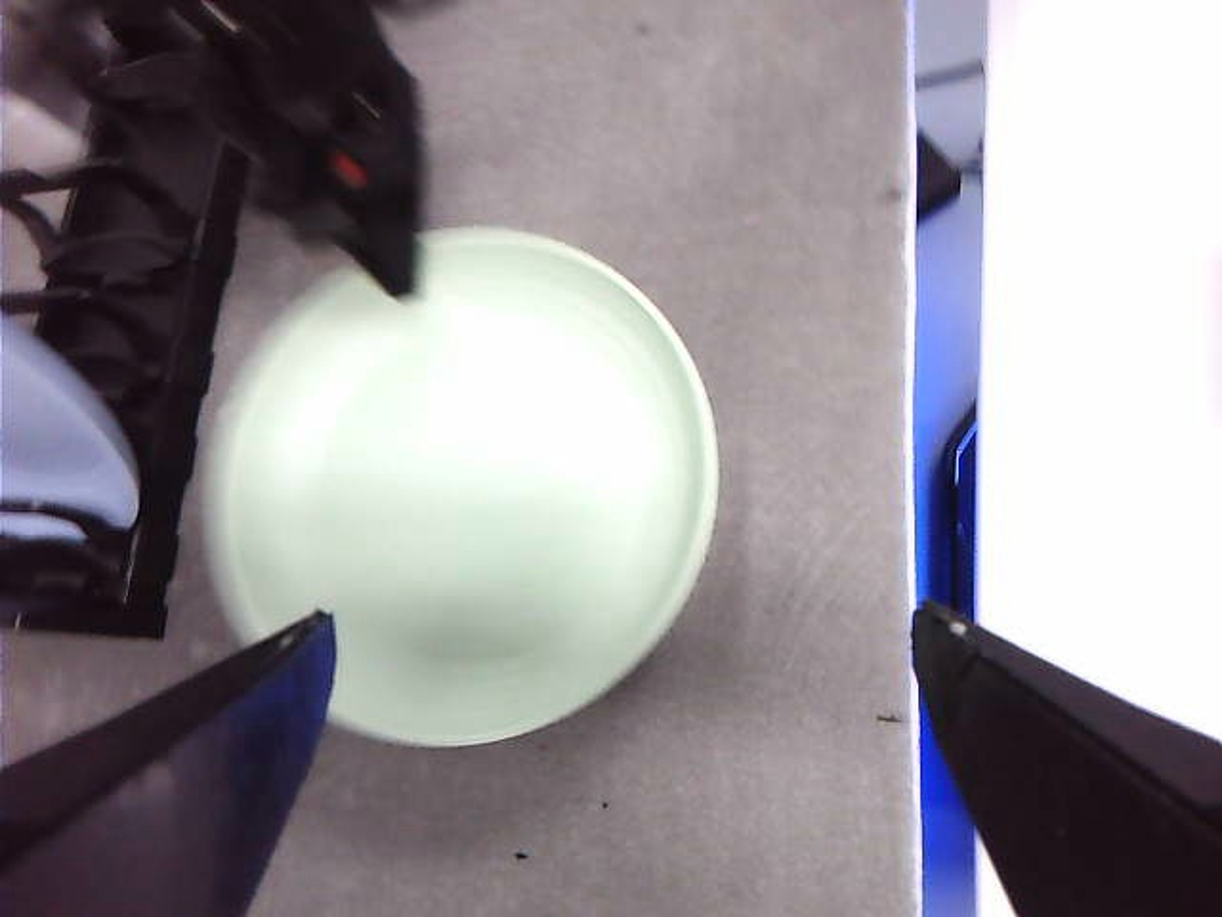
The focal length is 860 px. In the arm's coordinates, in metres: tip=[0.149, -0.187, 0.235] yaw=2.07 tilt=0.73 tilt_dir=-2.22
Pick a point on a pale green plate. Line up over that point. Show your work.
Pale green plate: at (468, 469)
Where the gripper would land: (832, 687)
Offset right in the image ≈ -0.141 m
Offset up in the image ≈ 0.092 m
Image right, in the arm's axes = (cos(yaw), sin(yaw)) = (cos(2.07), sin(2.07)) = (-0.479, 0.878)
Image up, in the arm's axes = (-sin(yaw), cos(yaw)) = (-0.878, -0.479)
Move = offset right * image right + offset up * image up = -0.141 * (-0.479, 0.878) + 0.092 * (-0.878, -0.479) = (-0.013, -0.168) m
New position = tip + move = (0.149, -0.187) + (-0.013, -0.168) = (0.136, -0.355) m
Length of the move = sqrt((-0.013)^2 + (-0.168)^2) = 0.169 m
Lined up before the move (within 0.02 m)? 0.169 >= 0.02, so no
